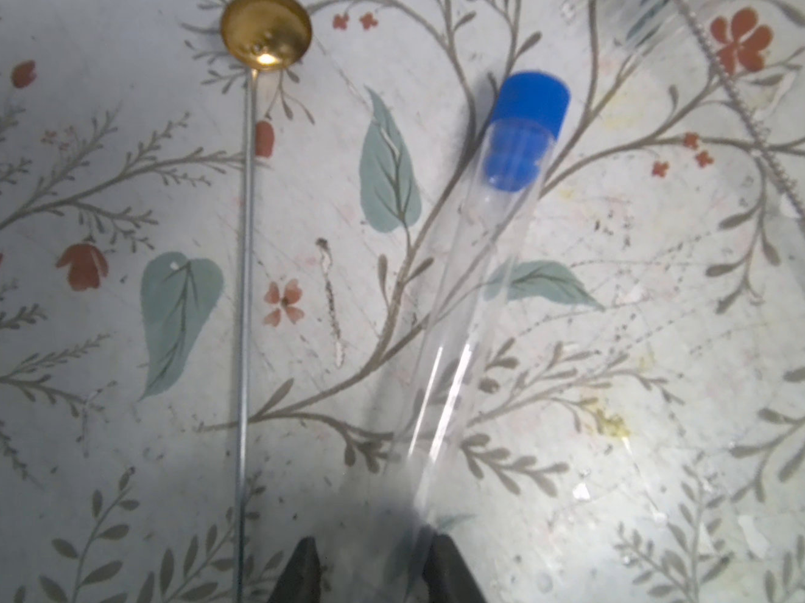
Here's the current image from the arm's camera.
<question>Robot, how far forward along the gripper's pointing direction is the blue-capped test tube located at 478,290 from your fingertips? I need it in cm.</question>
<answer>3.0 centimeters</answer>
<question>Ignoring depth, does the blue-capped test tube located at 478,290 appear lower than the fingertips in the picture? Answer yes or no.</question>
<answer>no</answer>
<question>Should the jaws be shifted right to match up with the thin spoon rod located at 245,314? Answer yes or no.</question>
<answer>no</answer>
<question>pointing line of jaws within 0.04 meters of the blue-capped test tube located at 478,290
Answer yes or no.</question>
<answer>no</answer>
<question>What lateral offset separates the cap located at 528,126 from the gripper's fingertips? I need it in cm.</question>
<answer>right: 3.6 centimeters</answer>
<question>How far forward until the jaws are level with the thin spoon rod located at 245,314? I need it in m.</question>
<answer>0.029 meters</answer>
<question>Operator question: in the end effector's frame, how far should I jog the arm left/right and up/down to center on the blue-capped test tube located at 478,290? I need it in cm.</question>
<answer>right: 2.6 centimeters / up: 5.1 centimeters</answer>
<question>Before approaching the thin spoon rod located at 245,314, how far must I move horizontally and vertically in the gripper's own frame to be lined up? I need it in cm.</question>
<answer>left: 3.0 centimeters / up: 4.5 centimeters</answer>
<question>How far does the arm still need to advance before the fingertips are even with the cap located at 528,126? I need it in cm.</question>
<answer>3.8 centimeters</answer>
